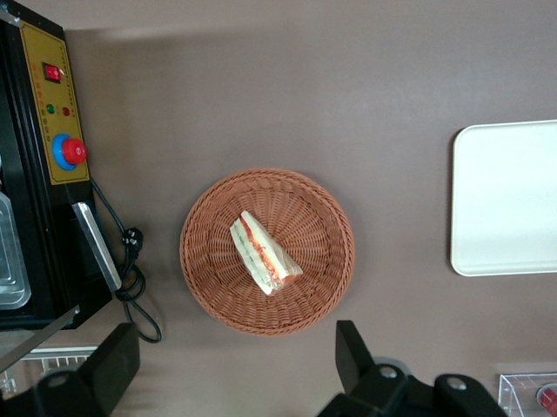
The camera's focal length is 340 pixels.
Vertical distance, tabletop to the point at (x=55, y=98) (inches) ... 3
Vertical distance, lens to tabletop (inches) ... 24
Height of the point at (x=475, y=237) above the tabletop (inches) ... 0
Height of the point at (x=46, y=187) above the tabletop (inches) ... 5
